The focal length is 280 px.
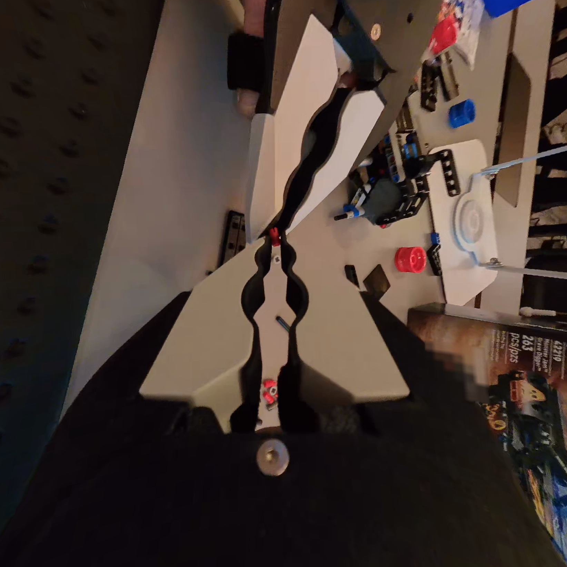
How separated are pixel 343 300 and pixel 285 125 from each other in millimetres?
84

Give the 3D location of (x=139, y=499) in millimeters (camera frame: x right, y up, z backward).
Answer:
(-23, -34, -46)

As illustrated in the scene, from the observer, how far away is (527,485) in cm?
25.7

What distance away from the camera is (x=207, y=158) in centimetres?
20.3

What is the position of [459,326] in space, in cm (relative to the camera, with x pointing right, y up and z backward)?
(18.7, -4.3, -30.5)

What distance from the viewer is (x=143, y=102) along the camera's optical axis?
0.176m

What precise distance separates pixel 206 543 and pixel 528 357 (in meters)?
0.314

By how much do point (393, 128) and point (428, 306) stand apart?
8.81 inches

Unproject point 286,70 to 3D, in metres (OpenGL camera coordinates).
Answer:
(0.001, 0.089, -0.110)

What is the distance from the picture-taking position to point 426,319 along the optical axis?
1.098ft

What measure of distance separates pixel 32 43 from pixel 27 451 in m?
0.211

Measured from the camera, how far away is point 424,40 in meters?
0.137

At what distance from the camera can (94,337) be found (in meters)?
0.175

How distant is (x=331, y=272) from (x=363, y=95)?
4.00 inches

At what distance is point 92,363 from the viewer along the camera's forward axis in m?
0.175

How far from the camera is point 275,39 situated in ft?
0.336

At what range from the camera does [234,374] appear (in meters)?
0.069
